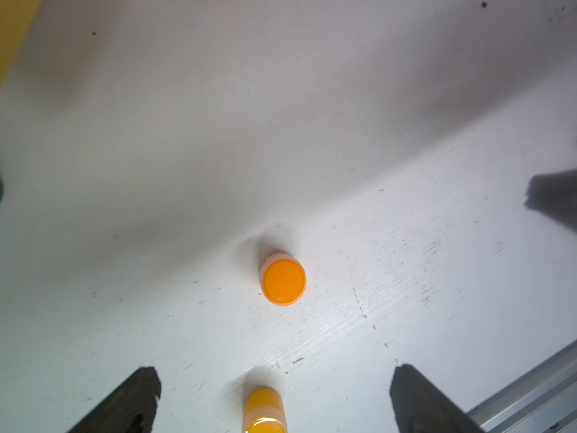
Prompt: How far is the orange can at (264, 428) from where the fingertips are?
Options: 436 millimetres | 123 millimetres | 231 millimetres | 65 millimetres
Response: 123 millimetres

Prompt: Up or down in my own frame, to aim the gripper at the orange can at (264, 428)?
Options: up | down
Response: down

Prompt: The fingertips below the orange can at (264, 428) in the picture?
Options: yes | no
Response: no

